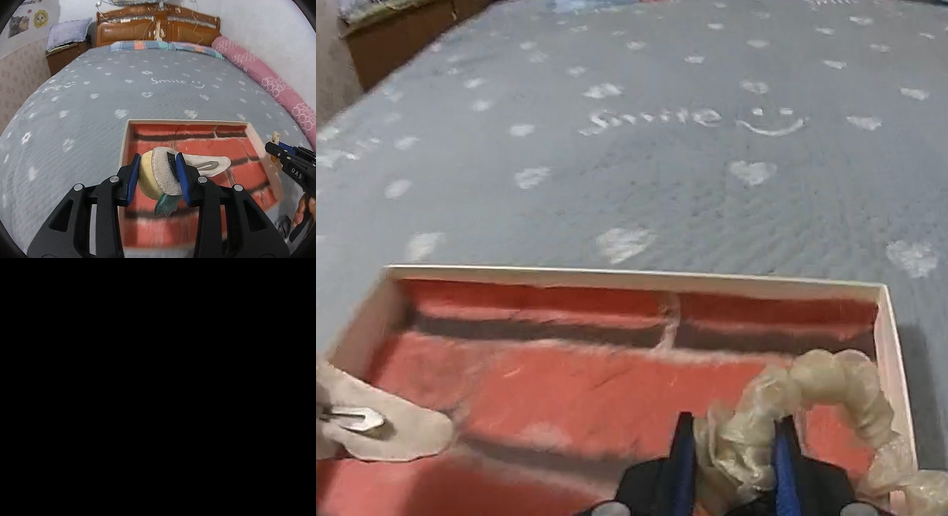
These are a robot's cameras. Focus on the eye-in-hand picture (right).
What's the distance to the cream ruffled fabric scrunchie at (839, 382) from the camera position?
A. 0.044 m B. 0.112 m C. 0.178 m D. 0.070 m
B.
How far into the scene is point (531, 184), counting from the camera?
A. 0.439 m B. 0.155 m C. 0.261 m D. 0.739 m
A.
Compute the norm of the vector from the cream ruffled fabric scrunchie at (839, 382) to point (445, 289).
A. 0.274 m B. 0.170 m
A.
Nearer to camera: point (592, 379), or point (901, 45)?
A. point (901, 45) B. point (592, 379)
B.
